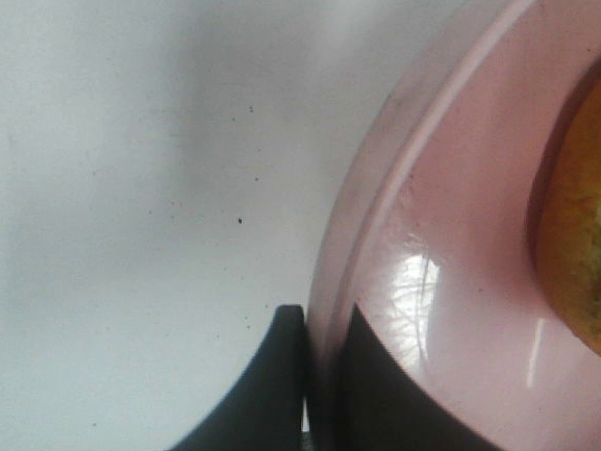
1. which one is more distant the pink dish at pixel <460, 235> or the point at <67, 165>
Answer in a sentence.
Seen from the camera, of the pink dish at pixel <460, 235> and the point at <67, 165> the further one is the point at <67, 165>.
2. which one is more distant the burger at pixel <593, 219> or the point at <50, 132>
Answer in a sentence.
Seen from the camera, of the burger at pixel <593, 219> and the point at <50, 132> the further one is the point at <50, 132>.
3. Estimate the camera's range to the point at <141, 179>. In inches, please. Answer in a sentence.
The camera is separated from the point at <141, 179> by 6.5in.
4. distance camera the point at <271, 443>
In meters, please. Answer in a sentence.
The point at <271, 443> sits 0.066m from the camera.
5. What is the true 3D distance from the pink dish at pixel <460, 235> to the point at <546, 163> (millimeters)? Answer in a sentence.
The Euclidean distance from the pink dish at pixel <460, 235> to the point at <546, 163> measures 30mm.
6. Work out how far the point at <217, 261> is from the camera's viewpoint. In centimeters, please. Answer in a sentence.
The point at <217, 261> has a depth from the camera of 18.5cm.
